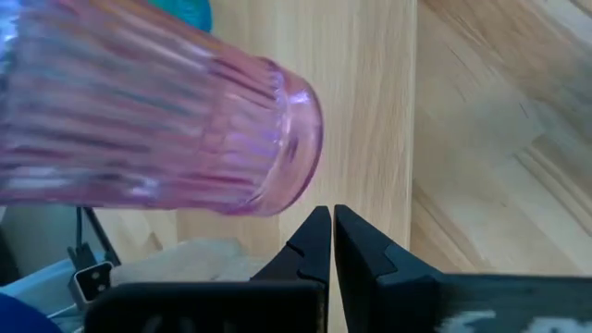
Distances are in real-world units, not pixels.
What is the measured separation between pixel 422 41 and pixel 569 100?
0.288 ft

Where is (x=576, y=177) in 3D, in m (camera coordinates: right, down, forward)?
(0.152, 0.006, 0.164)

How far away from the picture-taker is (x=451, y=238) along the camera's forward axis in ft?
0.65

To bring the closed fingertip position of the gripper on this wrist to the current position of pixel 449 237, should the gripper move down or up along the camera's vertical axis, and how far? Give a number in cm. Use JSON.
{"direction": "down", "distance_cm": 2.9}

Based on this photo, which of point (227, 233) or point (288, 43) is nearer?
point (288, 43)

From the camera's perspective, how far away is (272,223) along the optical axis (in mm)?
215

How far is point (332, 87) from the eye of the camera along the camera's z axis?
0.595 feet

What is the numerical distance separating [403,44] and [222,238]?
7.44 inches

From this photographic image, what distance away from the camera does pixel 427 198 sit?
20.3 cm

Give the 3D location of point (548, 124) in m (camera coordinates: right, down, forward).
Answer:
(0.140, -0.024, 0.167)

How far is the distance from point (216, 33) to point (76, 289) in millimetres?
353

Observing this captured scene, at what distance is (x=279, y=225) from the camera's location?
0.21 metres

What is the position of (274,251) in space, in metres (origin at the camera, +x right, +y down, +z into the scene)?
(-0.020, 0.061, 0.217)

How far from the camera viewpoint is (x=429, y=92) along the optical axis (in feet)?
0.64

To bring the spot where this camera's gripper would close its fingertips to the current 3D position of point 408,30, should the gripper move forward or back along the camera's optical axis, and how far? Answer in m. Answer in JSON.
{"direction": "forward", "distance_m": 0.048}

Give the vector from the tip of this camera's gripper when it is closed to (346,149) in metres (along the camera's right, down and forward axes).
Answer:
(0.017, -0.029, 0.072)

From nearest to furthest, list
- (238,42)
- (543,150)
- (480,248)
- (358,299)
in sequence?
(358,299) < (543,150) < (480,248) < (238,42)

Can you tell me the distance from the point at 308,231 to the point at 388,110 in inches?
4.26

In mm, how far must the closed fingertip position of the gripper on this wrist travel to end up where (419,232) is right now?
126

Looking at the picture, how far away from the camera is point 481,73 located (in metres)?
0.18

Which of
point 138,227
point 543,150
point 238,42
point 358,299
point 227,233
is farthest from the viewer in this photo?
point 138,227

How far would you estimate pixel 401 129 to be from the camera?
0.536ft

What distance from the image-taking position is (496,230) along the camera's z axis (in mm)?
185

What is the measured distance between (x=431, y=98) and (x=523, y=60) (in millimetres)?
52

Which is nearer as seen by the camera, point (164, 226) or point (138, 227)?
point (164, 226)

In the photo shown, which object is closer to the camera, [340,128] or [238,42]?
[340,128]

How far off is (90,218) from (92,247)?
47mm
